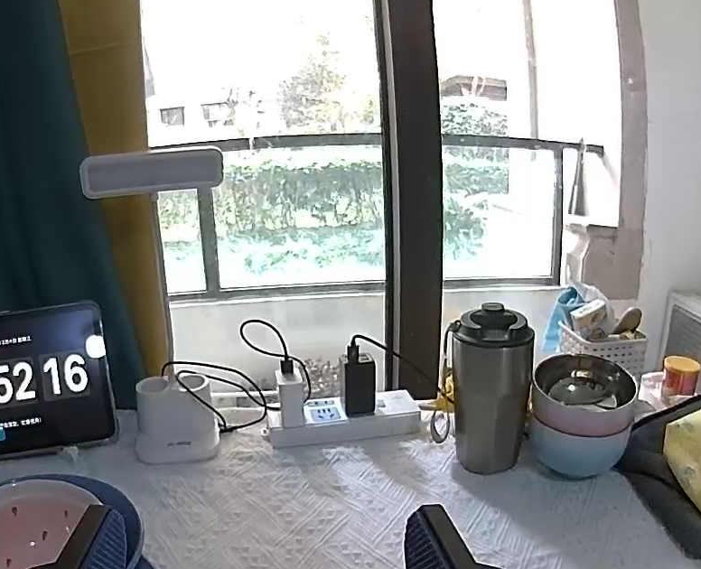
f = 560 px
Input: The blue bowl at (x=580, y=450) — depth?
Output: ~0.517 m.
Input: Work out how far the blue bowl at (x=580, y=450) is from the metal bowl at (x=584, y=384).
Output: ~0.085 m.
Input: How much distance separates the camera from the steel flask at (x=491, y=391)?
Output: ~0.549 m.
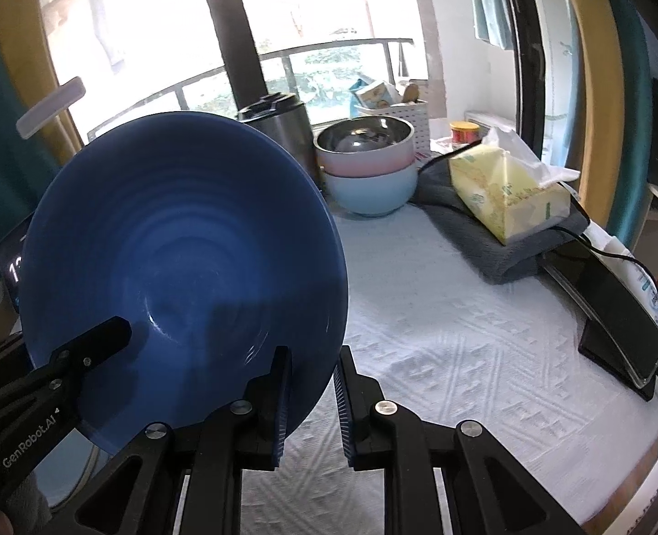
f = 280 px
Input: Point (x=133, y=143) — depth?
Output: ~0.099 m.
Input: Work out how far point (x=305, y=120) is from the pale blue bowl at (x=372, y=189).
Output: ~0.114 m.
Input: How much distance separates the camera from the tissue pack at (x=504, y=189)?
Output: ~0.218 m.
